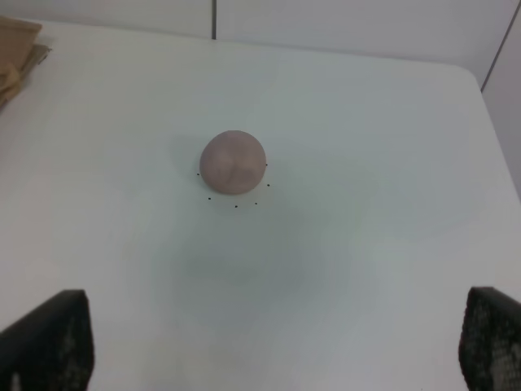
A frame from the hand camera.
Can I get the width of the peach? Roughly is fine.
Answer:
7 cm
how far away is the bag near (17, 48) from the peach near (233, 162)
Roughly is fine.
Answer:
30 cm
